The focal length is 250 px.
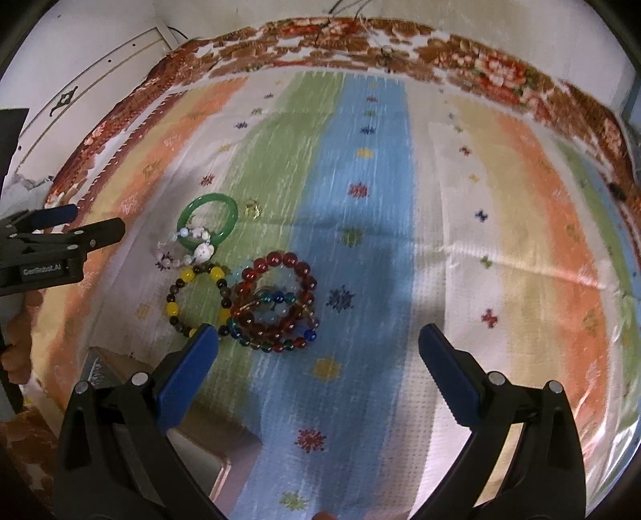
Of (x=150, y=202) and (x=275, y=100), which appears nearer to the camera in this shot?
(x=150, y=202)

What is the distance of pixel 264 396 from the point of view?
167 mm

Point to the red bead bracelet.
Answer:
(276, 300)

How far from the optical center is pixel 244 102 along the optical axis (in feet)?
1.23

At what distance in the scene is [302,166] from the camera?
274mm

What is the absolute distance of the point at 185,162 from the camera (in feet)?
0.99

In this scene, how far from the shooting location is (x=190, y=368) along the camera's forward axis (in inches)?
3.10

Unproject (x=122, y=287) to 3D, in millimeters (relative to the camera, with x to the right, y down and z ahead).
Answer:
(-227, 32, 213)

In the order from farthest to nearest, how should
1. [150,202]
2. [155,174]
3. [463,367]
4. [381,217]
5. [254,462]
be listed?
[155,174]
[150,202]
[381,217]
[254,462]
[463,367]

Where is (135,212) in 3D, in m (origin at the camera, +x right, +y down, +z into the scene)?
(-0.257, -0.064, 0.266)

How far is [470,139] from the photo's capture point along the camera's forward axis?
0.30 meters

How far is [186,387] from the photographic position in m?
0.07

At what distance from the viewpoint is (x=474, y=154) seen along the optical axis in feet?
0.91

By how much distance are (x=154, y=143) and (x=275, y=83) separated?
0.877 ft

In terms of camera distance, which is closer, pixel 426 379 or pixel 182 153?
pixel 426 379

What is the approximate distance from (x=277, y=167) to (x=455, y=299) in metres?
0.24

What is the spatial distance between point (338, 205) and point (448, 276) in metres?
0.13

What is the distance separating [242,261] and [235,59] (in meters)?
0.70
